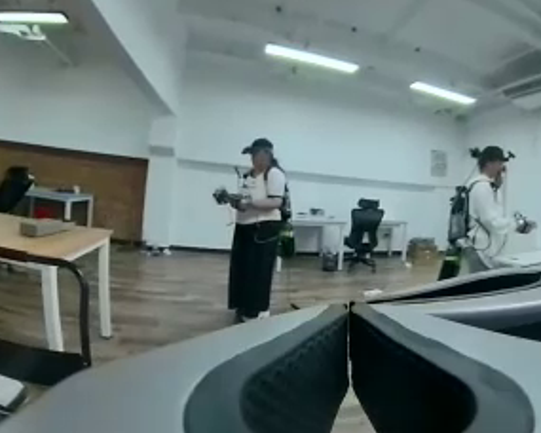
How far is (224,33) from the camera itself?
3.78 meters

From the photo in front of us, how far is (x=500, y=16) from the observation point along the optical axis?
199.4 cm

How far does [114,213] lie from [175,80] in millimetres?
2307

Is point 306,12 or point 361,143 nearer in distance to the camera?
point 306,12

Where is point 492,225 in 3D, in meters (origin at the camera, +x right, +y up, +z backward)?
(1.479, -0.114, -1.599)

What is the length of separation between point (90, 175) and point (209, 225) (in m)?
2.10

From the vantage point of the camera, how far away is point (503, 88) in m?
3.14

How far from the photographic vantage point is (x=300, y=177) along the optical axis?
16.037 ft

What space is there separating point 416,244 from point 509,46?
3.78 meters

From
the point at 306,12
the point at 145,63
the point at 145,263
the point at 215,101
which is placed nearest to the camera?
the point at 145,63

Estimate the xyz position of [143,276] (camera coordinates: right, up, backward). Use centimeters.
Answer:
(-148.3, -71.3, -341.1)

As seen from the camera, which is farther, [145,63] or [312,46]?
[312,46]

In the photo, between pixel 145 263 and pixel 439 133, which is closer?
pixel 145 263

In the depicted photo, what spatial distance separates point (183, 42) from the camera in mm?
3795

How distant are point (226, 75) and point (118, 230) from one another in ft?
10.09

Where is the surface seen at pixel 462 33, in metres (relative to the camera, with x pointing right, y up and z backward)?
(2.427, 2.365, -2.706)

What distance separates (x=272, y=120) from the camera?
4664 millimetres

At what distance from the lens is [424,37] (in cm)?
302.3

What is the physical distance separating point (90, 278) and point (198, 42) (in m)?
3.48

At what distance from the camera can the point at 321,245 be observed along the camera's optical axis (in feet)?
16.92

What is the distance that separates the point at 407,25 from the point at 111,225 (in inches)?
209.42

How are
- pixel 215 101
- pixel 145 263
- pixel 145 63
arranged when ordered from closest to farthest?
pixel 145 63
pixel 145 263
pixel 215 101

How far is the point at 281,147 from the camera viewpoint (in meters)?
4.74
